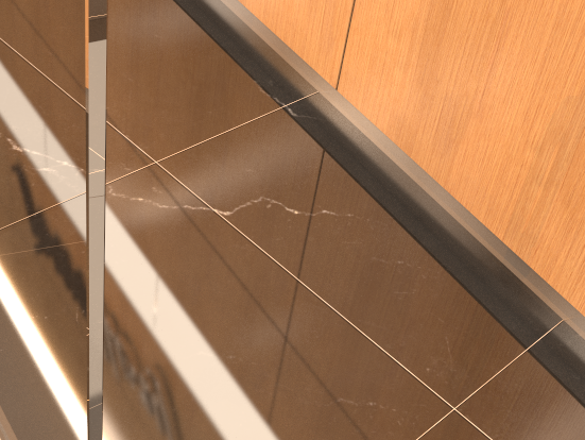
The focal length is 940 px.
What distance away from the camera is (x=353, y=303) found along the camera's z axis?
215 cm

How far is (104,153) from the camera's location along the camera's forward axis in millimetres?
859

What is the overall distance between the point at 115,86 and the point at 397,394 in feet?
4.11

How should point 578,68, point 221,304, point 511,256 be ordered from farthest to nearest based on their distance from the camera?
1. point 511,256
2. point 221,304
3. point 578,68

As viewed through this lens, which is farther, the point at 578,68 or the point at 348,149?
the point at 348,149

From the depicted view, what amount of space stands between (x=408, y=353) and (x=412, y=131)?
24.3 inches

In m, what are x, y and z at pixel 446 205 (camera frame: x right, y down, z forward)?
(0.40, -0.04, 2.45)

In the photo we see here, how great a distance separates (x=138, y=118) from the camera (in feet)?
8.44

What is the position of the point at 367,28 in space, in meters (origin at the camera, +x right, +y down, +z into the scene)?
(0.19, -0.49, 2.43)

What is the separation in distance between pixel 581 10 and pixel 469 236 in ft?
2.34

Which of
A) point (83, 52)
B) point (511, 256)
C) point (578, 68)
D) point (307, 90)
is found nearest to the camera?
point (83, 52)

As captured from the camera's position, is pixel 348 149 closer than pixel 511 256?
No

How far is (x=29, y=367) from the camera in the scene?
1285mm

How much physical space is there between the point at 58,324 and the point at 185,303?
99 centimetres

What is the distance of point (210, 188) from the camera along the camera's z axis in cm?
239

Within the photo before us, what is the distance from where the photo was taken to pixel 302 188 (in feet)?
8.00

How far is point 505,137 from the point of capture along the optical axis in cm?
212

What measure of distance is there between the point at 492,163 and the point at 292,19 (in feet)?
2.72

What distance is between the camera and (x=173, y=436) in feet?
5.94

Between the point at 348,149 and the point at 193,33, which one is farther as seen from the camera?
the point at 193,33

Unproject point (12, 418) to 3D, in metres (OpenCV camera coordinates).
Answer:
(-0.44, 0.31, 1.49)

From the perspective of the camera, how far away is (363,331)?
209 cm

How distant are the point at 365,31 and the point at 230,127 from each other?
0.46m
